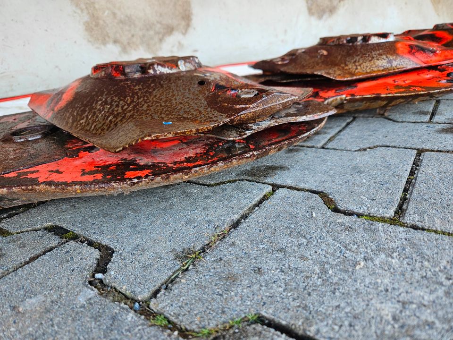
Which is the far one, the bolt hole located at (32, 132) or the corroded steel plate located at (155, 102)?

bolt hole

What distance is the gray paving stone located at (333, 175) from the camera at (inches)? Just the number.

14.0

